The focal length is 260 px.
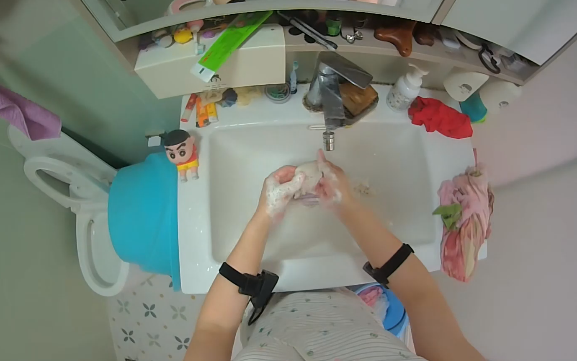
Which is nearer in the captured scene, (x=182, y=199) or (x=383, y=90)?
(x=182, y=199)

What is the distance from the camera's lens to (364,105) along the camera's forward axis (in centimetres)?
56.7

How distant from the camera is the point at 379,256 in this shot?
16.30 inches

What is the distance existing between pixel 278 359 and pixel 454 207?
1.677ft

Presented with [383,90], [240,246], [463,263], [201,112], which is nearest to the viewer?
[240,246]

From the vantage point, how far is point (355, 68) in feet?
1.452

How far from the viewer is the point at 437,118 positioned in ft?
1.900

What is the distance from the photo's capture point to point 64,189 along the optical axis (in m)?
0.877

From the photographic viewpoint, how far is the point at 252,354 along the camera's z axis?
0.246m

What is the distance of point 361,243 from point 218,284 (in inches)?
10.03

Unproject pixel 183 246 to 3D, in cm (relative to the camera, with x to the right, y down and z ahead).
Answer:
(-23.3, 14.6, 52.7)

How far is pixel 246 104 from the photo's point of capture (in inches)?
23.97

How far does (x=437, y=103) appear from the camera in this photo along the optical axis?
1.890 ft

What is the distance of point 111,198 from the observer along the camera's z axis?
63.4 cm

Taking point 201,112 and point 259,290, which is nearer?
point 259,290

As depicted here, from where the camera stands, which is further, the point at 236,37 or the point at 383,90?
the point at 383,90

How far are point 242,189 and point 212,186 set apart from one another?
0.070m

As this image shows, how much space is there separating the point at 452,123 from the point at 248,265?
609mm

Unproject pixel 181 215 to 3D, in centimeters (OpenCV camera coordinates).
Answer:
(-24.2, 7.7, 54.6)

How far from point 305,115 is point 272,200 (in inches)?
10.90

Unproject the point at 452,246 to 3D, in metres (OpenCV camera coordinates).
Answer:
(0.385, 0.146, 0.500)

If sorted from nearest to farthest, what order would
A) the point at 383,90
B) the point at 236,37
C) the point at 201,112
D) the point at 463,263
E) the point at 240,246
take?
the point at 236,37
the point at 240,246
the point at 463,263
the point at 201,112
the point at 383,90

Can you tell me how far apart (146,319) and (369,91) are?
5.116 ft
